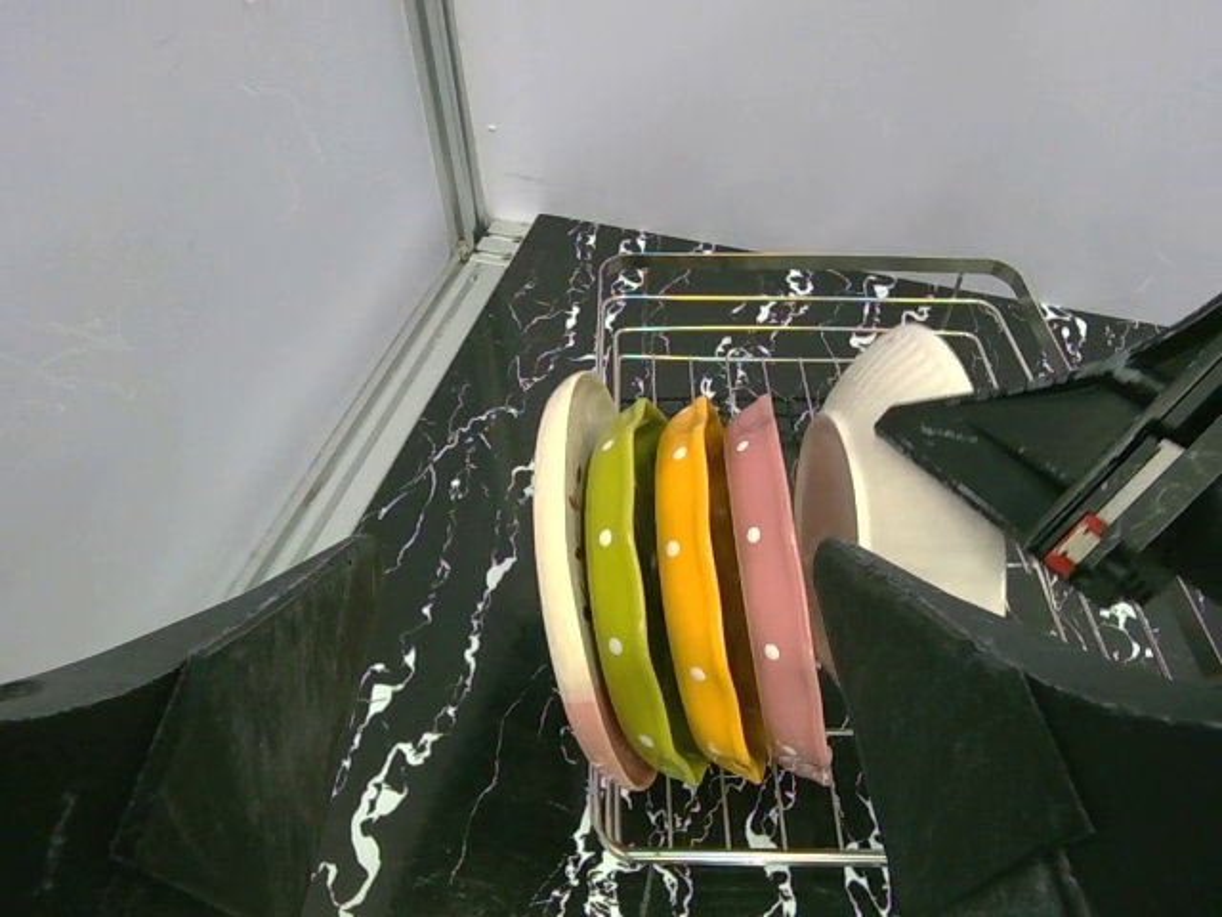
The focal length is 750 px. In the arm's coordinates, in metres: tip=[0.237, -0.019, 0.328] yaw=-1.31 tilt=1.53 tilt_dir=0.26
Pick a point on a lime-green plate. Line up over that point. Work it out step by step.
Lime-green plate: at (621, 545)
Going straight down, the gripper lands at: (607, 868)
Offset right in the picture ≈ 0.005 m
Offset up in the picture ≈ 0.085 m
Picture right, in the arm's axes = (cos(yaw), sin(yaw)) = (cos(-1.31), sin(-1.31)) = (0.258, -0.966)
Picture up, in the arm's axes = (-sin(yaw), cos(yaw)) = (0.966, 0.258)
Move = offset right × picture right + offset up × picture up = 0.005 × (0.258, -0.966) + 0.085 × (0.966, 0.258) = (0.083, 0.017) m
Target = tip + move = (0.237, -0.019) + (0.083, 0.017) = (0.320, -0.002) m
Distance to move = √(0.083² + 0.017²) = 0.085 m
Already lined up (within 0.02 m)? 0.085 ≥ 0.02, so no
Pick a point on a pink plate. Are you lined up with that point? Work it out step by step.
Pink plate: at (770, 564)
Going straight down, the gripper lands at: (607, 868)
Offset right in the picture ≈ 0.066 m
Offset up in the picture ≈ 0.079 m
Picture right, in the arm's axes = (cos(yaw), sin(yaw)) = (cos(-1.31), sin(-1.31)) = (0.258, -0.966)
Picture up, in the arm's axes = (-sin(yaw), cos(yaw)) = (0.966, 0.258)
Move = offset right × picture right + offset up × picture up = 0.066 × (0.258, -0.966) + 0.079 × (0.966, 0.258) = (0.093, -0.043) m
Target = tip + move = (0.237, -0.019) + (0.093, -0.043) = (0.330, -0.062) m
Distance to move = √(0.093² + (-0.043)²) = 0.102 m
Lined up (within 0.02 m)? 0.102 ≥ 0.02, so no
